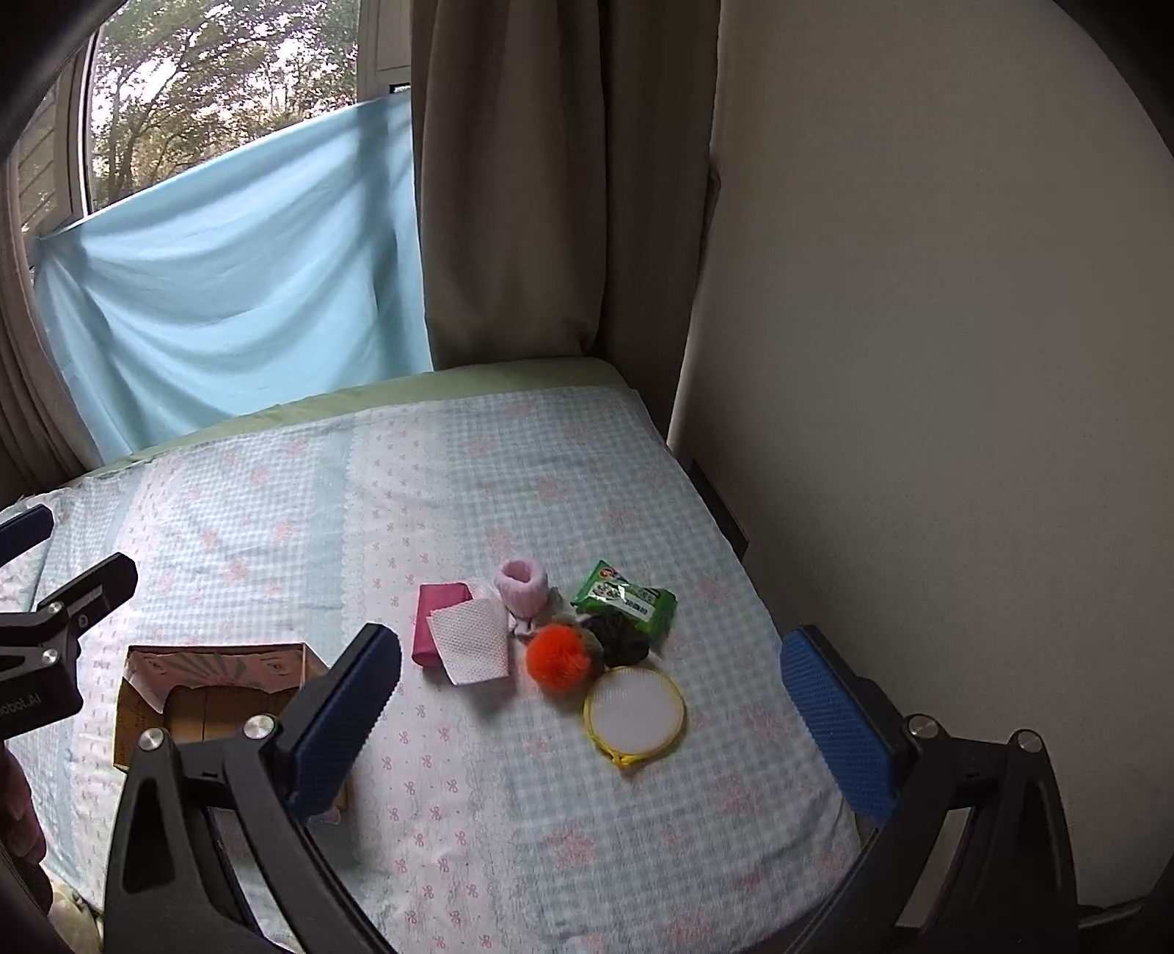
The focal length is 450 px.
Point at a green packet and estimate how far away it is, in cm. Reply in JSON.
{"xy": [605, 591], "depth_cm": 53.0}
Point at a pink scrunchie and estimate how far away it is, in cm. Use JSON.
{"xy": [523, 588], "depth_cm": 50.0}
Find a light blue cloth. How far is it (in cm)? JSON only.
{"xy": [258, 279], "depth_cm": 75.9}
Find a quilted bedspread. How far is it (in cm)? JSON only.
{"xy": [486, 829], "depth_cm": 35.8}
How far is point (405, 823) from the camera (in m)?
0.351
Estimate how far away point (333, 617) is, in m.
0.512
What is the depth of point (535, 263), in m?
0.762
